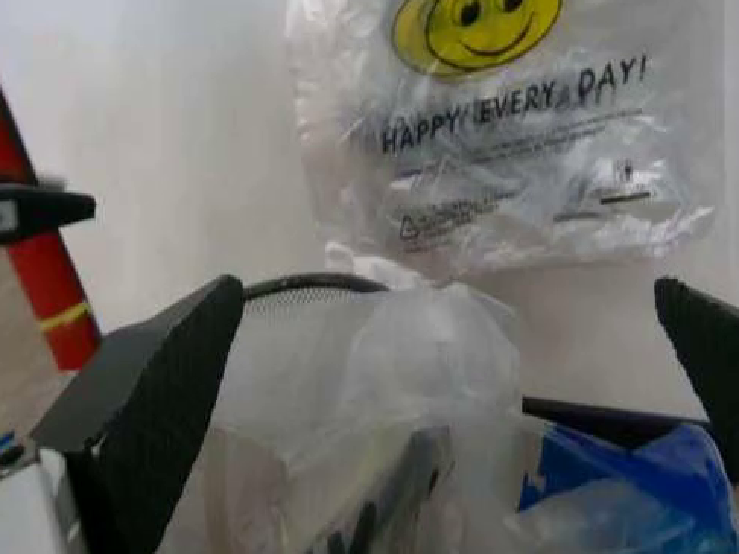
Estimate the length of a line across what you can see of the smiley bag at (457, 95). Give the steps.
Actual span ~ 34.9 cm
Edge pixels: (297, 95), (723, 95)
Span in pixels = 723 - 297 = 426 px
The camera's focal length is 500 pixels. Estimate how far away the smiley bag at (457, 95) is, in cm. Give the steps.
Depth = focal length * actual span / span in pixels = 500 * 34.9 / 426 = 41.0 cm
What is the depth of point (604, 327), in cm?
46.9
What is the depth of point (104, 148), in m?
0.710
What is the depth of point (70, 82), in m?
0.691
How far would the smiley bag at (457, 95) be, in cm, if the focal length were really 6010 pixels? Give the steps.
Depth = focal length * actual span / span in pixels = 6010 * 34.9 / 426 = 492.4 cm
